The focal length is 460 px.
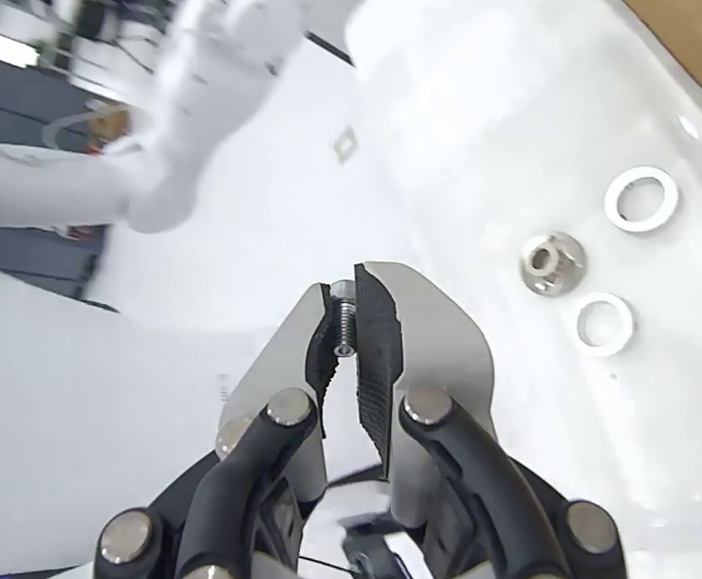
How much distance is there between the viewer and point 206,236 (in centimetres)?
313.5

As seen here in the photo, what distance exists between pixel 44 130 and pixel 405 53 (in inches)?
171.76

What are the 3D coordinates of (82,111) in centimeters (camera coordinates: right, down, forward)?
(-236.3, -154.1, 405.3)

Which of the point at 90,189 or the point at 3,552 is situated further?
the point at 90,189

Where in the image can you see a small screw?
[342, 319]

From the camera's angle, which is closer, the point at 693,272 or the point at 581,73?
the point at 693,272

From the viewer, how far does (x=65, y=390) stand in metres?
0.356

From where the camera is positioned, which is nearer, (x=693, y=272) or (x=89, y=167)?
(x=693, y=272)

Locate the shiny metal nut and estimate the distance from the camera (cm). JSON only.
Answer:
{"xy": [552, 262], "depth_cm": 36.3}

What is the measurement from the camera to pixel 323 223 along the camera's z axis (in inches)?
80.52

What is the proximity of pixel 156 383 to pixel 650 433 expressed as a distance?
398 millimetres

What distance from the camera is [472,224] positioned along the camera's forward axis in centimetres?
46.8

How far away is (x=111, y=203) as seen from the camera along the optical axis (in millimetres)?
570

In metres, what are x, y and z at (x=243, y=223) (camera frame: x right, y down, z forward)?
(-0.669, -0.385, 2.747)

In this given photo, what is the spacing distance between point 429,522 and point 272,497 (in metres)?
0.033

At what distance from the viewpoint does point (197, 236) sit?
3.223 metres

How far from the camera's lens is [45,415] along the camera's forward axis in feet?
1.115

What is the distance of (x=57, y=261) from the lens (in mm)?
3793

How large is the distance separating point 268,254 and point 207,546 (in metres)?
2.395
